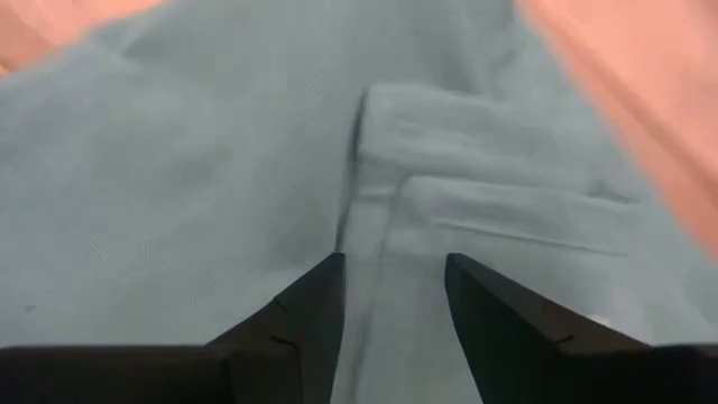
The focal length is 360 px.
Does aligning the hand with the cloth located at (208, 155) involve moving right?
Nope.

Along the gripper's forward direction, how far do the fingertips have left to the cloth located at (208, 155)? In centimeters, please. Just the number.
0.6

